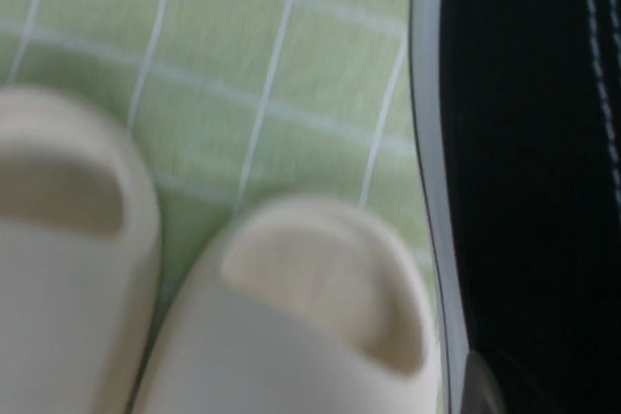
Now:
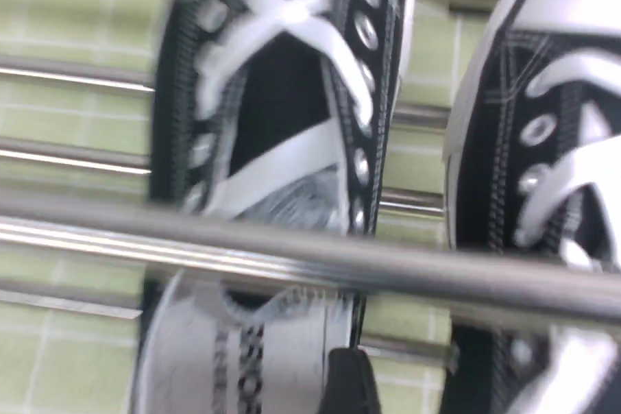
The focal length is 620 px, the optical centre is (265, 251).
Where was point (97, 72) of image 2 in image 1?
out of view
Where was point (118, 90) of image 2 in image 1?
out of view
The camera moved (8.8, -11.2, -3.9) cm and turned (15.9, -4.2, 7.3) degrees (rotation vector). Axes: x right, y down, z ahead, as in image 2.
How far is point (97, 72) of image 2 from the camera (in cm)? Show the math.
Match in image 1: out of view, so can't triangulate
Depth ≈ 34.9 cm
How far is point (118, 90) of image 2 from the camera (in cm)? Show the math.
Match in image 1: out of view, so can't triangulate
Depth ≈ 34.6 cm
